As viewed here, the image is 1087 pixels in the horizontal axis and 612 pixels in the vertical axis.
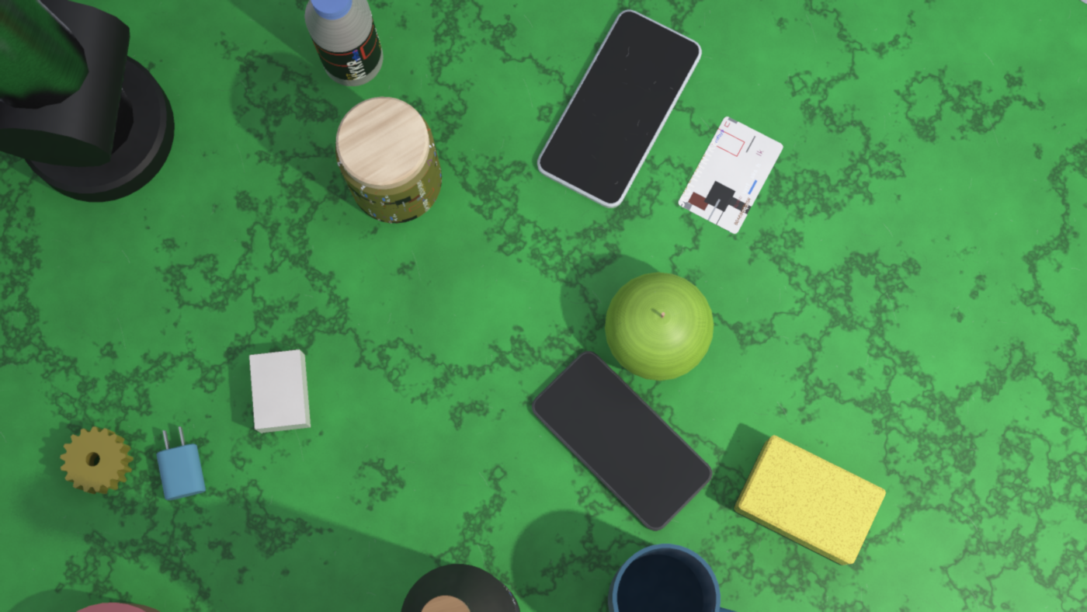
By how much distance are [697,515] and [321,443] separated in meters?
0.301

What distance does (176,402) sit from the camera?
1.239 metres

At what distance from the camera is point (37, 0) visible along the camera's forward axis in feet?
3.528

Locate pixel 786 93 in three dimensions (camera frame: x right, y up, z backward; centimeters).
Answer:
(20.1, 17.6, -128.6)

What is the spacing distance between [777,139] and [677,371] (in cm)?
22.6

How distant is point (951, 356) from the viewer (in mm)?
1241

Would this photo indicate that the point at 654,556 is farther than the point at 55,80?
Yes

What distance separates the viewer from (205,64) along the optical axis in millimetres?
1296

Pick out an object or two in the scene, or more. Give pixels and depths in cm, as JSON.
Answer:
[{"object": "phone", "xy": [622, 440], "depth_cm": 122.1}, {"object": "jar", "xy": [388, 159], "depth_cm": 116.4}]

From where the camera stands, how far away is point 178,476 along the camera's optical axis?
1.211m

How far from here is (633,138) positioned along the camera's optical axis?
4.171 ft

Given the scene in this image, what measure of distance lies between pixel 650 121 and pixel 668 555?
1.152ft

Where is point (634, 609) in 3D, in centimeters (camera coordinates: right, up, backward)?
(7.0, -23.4, -119.9)

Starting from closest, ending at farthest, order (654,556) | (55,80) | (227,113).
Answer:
(55,80) → (654,556) → (227,113)

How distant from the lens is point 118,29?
116.5cm

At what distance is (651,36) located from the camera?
1.289 meters

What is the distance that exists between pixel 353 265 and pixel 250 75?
7.29 inches

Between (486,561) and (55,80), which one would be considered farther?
(486,561)
